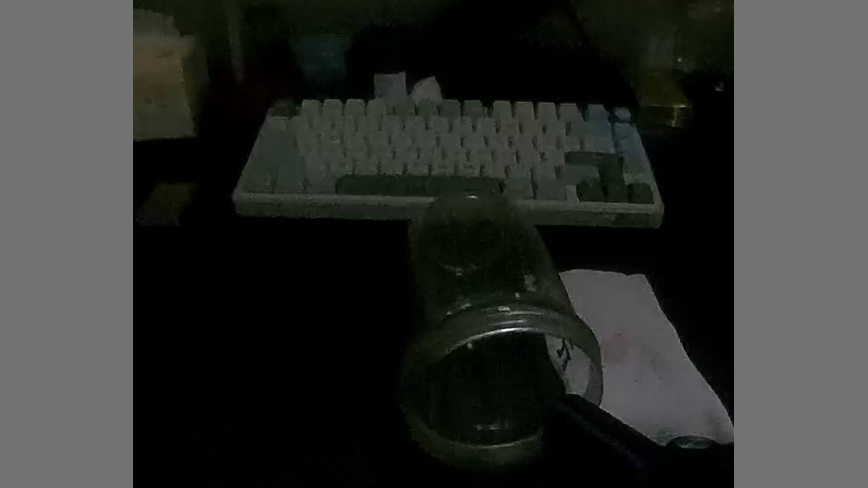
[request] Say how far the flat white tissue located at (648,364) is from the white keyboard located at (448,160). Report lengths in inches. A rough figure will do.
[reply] 9 inches
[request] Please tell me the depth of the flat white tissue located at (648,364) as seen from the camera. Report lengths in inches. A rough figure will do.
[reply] 16 inches
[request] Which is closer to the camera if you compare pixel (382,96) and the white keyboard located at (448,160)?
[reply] the white keyboard located at (448,160)
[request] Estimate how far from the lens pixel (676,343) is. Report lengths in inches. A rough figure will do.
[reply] 16 inches
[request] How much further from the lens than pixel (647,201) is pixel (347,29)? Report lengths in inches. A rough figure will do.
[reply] 9 inches
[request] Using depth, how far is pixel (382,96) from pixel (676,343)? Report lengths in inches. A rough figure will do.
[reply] 14 inches
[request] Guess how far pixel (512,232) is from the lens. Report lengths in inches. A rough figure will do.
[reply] 16 inches
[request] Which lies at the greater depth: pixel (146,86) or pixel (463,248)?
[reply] pixel (146,86)
